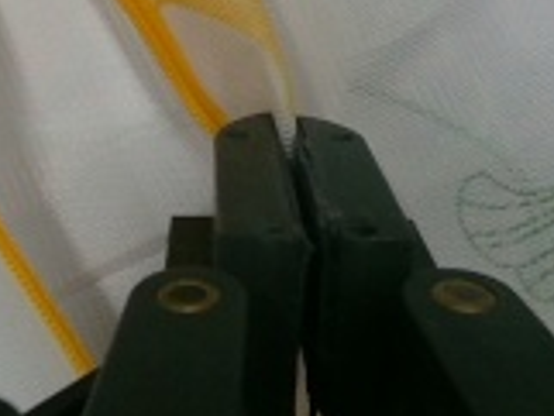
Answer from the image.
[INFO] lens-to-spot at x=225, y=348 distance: 0.067 meters
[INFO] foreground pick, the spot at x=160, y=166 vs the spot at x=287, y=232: The spot at x=287, y=232
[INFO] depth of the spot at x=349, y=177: 0.090 meters
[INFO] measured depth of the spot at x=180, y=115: 0.125 meters
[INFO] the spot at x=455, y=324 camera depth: 0.071 meters
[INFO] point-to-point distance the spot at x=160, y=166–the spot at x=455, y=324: 0.067 meters
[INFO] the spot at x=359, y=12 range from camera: 0.127 meters
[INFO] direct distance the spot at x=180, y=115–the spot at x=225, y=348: 0.066 meters
